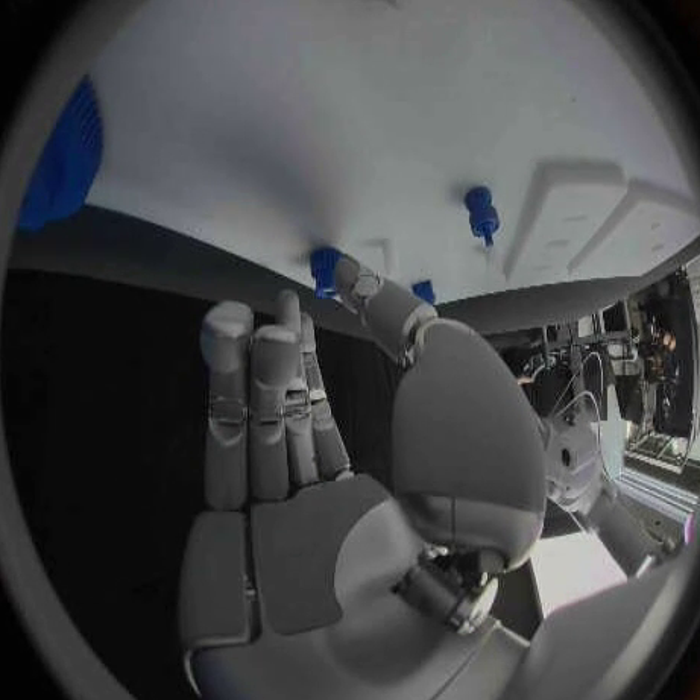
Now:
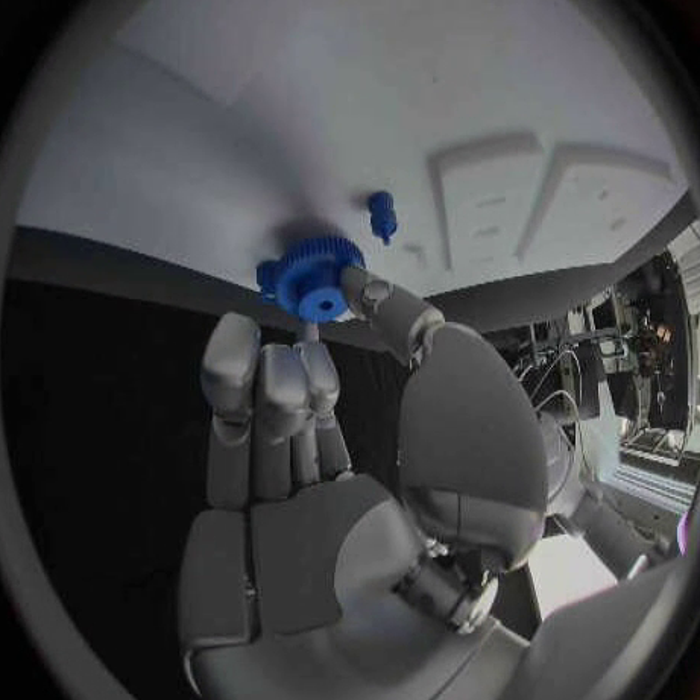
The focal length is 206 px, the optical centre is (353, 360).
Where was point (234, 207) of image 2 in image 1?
[316, 172]
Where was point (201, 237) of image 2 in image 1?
[255, 210]
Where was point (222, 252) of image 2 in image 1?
[278, 234]
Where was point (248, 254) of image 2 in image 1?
[309, 239]
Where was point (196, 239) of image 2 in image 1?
[248, 212]
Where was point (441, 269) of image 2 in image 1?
[500, 271]
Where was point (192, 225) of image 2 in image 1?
[247, 191]
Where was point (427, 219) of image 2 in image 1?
[511, 224]
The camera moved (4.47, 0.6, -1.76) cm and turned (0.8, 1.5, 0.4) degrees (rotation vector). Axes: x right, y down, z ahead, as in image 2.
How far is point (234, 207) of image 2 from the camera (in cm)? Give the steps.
In image 1: (316, 172)
Lens distortion: too large to triangulate
Depth ≈ 8.5 cm
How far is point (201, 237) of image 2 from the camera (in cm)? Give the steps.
In image 1: (255, 210)
Lens distortion: too large to triangulate
Depth ≈ 9.6 cm
